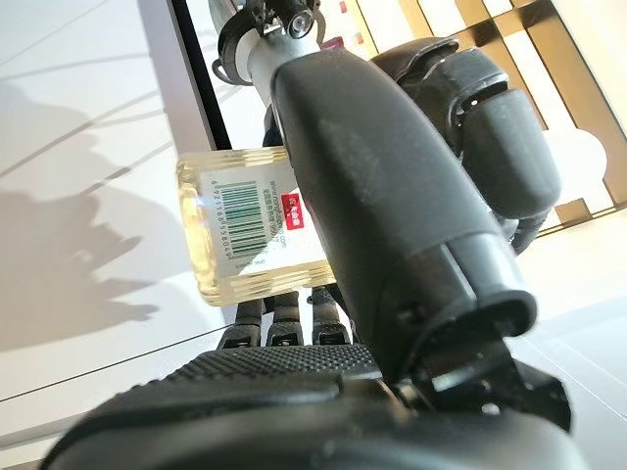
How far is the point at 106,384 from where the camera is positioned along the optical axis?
41.7 cm

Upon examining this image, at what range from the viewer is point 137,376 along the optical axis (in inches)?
15.90

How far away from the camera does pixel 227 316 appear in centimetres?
37.5

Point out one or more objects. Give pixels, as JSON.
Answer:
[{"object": "labelled bottle", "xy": [240, 230]}]
